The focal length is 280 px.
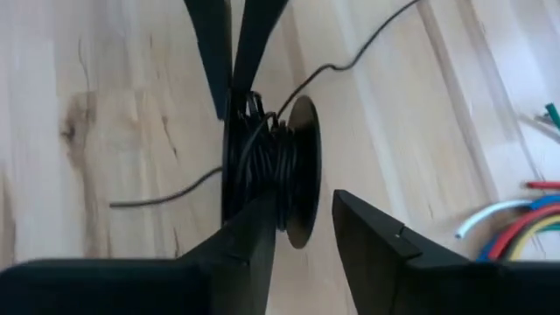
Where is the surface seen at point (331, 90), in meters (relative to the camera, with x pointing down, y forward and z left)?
(-0.042, 0.185, -0.034)

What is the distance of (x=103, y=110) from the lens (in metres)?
0.149

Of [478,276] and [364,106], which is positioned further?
[364,106]

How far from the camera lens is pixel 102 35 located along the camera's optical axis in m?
0.159

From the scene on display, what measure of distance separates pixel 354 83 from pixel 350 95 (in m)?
0.010

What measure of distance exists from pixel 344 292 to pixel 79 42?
20.2 cm

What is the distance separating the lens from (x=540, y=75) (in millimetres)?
235

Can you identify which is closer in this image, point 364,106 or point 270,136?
point 270,136

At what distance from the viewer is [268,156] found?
113 mm

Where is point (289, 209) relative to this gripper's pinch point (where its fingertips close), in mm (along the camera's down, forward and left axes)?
(3, 1, 7)

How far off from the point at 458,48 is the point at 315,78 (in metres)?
0.129

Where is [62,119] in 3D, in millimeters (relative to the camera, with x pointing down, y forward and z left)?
(-18, 144, 112)

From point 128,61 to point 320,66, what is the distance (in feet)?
0.384

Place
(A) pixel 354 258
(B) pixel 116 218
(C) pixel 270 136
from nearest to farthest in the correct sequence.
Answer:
(A) pixel 354 258 < (C) pixel 270 136 < (B) pixel 116 218

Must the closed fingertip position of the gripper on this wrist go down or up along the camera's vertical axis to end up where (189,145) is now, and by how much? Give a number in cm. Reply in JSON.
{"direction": "up", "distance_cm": 2.4}

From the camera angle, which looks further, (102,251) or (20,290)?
(102,251)

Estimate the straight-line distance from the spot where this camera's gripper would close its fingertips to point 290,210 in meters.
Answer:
0.007

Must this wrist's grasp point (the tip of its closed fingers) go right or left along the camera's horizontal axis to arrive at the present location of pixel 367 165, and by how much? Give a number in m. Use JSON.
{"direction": "right", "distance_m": 0.045}

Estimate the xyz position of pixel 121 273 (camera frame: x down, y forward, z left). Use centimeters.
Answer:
(1.4, 3.3, 1.9)

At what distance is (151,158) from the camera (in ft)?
0.489

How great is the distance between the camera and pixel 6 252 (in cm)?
12.5

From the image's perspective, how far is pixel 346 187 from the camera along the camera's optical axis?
0.170 meters

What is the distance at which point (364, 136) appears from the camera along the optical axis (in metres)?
0.182

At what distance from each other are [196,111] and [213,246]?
113mm

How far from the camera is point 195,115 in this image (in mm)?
160

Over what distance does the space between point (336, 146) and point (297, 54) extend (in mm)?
66

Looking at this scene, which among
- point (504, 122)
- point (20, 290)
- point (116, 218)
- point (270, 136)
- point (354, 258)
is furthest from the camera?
point (504, 122)
